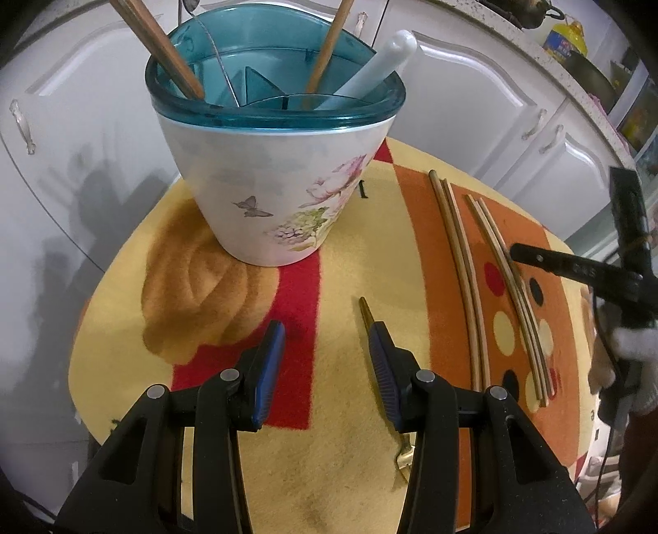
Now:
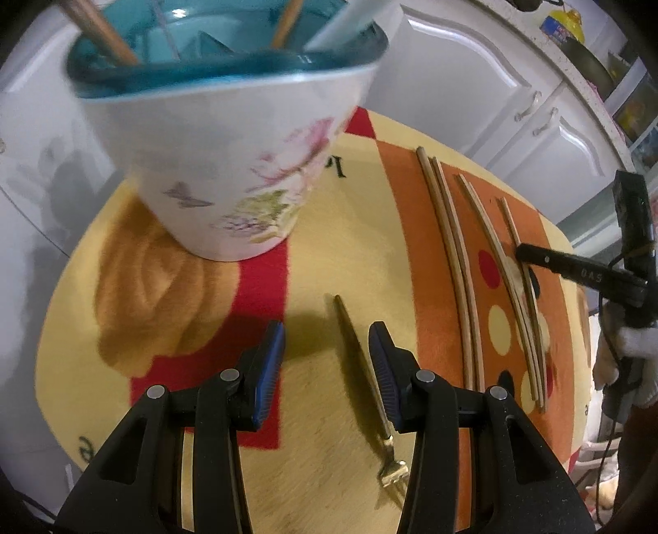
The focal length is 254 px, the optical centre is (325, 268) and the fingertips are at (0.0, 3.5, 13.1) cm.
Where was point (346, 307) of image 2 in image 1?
[369, 307]
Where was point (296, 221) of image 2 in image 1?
[328, 234]
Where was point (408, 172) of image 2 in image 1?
[422, 193]
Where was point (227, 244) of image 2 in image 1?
[270, 251]
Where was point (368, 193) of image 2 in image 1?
[387, 211]
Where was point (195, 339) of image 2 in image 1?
[238, 331]
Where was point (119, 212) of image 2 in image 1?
[165, 219]
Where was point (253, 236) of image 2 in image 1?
[296, 244]
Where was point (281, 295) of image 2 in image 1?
[314, 297]
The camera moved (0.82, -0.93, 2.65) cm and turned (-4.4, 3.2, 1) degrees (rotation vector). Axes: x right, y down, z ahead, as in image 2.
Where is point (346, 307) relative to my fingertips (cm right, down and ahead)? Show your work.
Match in image 1: (369, 307)
Lens distortion: small
Without the rotation = (369, 307) rotated by (4.4, -3.2, -1) degrees = (355, 286)
Parallax in y = 286 - 307 = -21 px
Pixels from centre = 286 - 268 = 18 px
Depth = (focal length * move down - pixels from centre * move ahead) / parallax = (254 * (-0.93) - 18 * 2.65) / (-21) = (-236.22 - 47.7) / (-21) = -283.92 / (-21) = 13.5 cm
Right of the camera = (x - centre x) * depth / focal length = (346 - 325) * 13.5 / 254 = 1.1 cm
Down from the camera = (y - centre y) * depth / focal length = (307 - 268) * 13.5 / 254 = 2.1 cm
Offset = (right, down, depth) - fingertips = (1.1, 2.1, 13.5) - (0.0, 3.5, 13.1) = (1.1, -1.4, 0.4) cm
Between the fingers? maybe
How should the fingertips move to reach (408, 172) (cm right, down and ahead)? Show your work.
Match in image 1: (422, 193)
Lens distortion: small
Without the rotation = (422, 193) rotated by (4.4, -3.2, -1) degrees = (407, 171)
Parallax in x = 407 - 408 = -1 px, too small to triangulate
Estimated depth: about 20.8 cm
Right of the camera: about 7.5 cm
Down from the camera: about -8.7 cm
Offset = (right, down, depth) - fingertips = (7.5, -8.7, 20.8) - (0.0, 3.5, 13.1) = (7.5, -12.2, 7.7) cm
Between the fingers? no
